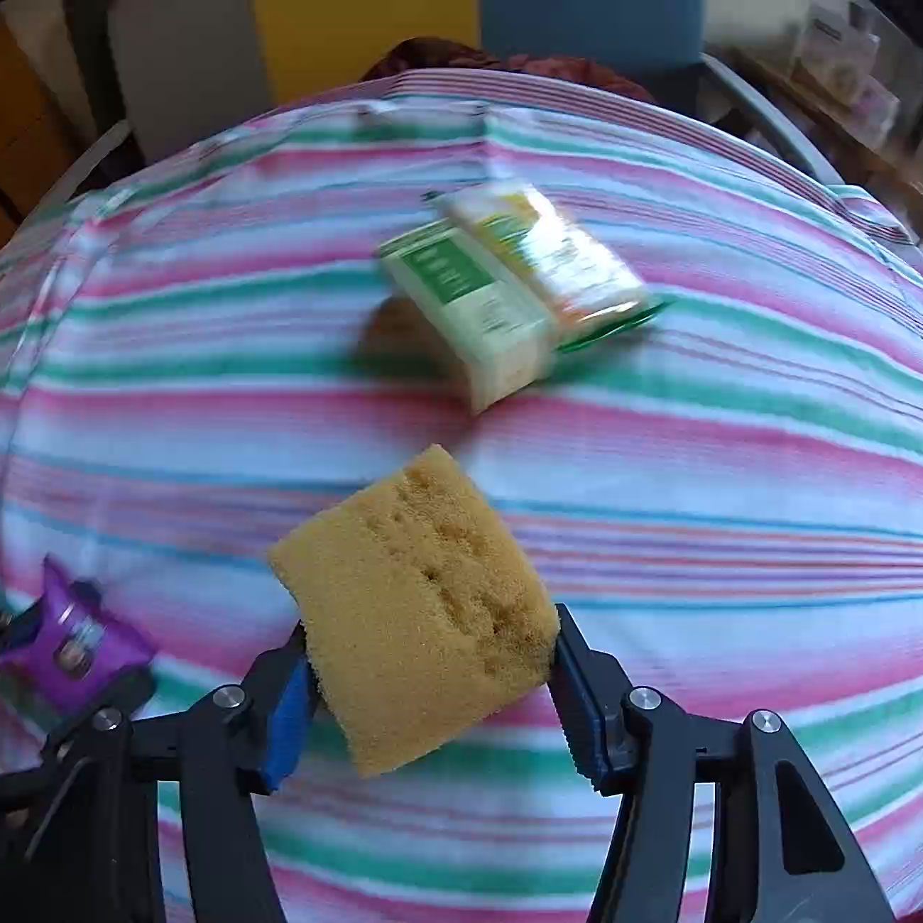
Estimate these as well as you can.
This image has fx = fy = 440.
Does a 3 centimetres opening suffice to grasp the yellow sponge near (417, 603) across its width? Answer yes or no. no
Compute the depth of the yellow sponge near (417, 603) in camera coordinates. Looks like 0.094 metres.
